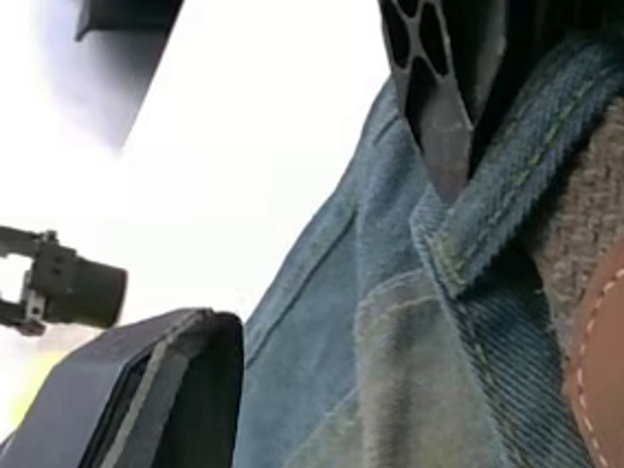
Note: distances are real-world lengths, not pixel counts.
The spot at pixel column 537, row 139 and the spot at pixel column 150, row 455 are 3.0 in apart.
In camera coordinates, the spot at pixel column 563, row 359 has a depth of 4.5 in.
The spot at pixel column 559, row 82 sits 4.7 in from the camera.
